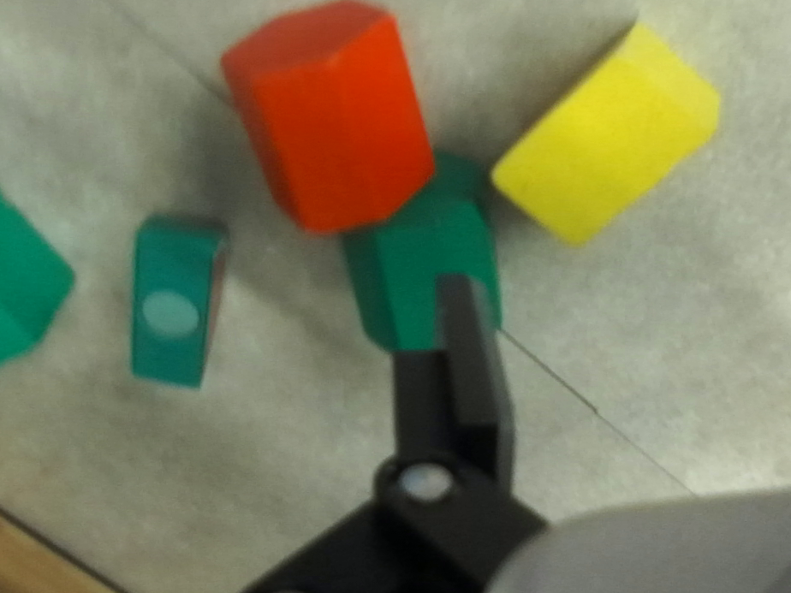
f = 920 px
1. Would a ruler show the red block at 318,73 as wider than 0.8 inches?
Yes.
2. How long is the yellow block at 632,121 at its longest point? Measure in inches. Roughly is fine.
~2 inches.
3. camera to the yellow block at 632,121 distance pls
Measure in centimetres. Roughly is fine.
~19 centimetres.
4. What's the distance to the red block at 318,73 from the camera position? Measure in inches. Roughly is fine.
~8 inches.
